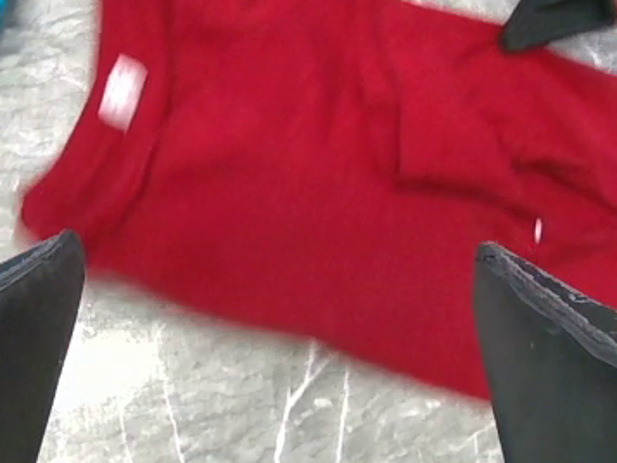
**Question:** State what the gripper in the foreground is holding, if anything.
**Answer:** The gripper isn't holding anything, as its two dark fingers are wide apart with nothing gripped between them.

**Question:** Depth to the point at 121,88, please. (Unit: centimeters)
**Answer:** roughly 37.1 centimeters

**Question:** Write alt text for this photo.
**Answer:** Rumpled red cloth lies on a shiny grey marbled surface, with dark gripper fingers at the left and right edges.

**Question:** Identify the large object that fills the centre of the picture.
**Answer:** It is a piece of red fabric, possibly a garment, lying partly folded on the surface.

**Question:** Please report the distance between the lens and the spot at 441,377. (Unit: centimeters)
**Answer:** roughly 36.3 centimeters

